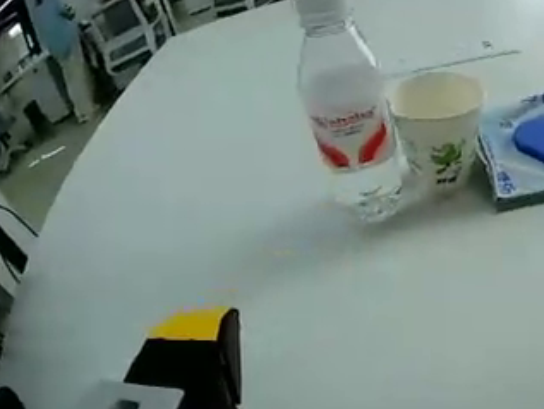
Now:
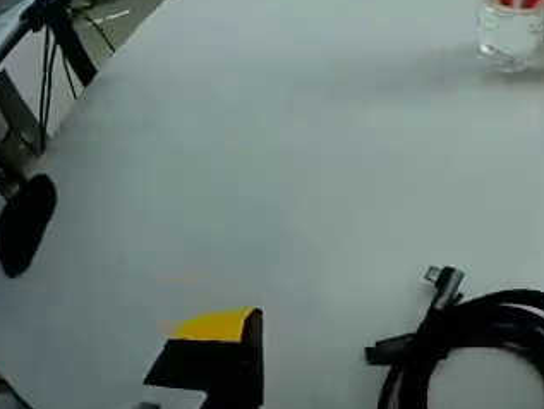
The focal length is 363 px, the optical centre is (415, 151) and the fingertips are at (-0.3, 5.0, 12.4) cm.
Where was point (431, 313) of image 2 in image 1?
out of view
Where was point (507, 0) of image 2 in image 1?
[342, 162]
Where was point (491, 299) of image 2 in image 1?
out of view
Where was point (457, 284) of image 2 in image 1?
out of view
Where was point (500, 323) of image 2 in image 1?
out of view
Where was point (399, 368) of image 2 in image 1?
out of view
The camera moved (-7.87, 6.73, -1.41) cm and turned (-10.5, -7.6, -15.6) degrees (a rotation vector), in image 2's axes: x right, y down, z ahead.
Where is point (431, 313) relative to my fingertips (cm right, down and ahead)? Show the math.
Match in image 1: out of view, so can't triangulate
Depth ≈ 15.9 cm
Right of the camera ≈ 0.8 cm
Down from the camera ≈ 7.6 cm
From the fingertips = (right, down, depth) - fingertips = (0.8, 7.6, 15.9) - (-0.3, 5.0, 12.4) = (1.1, 2.6, 3.5) cm
If I closed now, would that point be between the fingertips? no
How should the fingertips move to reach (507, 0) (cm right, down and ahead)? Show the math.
Match in image 1: (342, 162)
Lens distortion: too large to triangulate
Depth ≈ 24.7 cm
Right of the camera ≈ 6.8 cm
Down from the camera ≈ -11.1 cm
From the fingertips = (right, down, depth) - fingertips = (6.8, -11.1, 24.7) - (-0.3, 5.0, 12.4) = (7.1, -16.1, 12.3) cm
If I closed now, would that point be between the fingertips? no
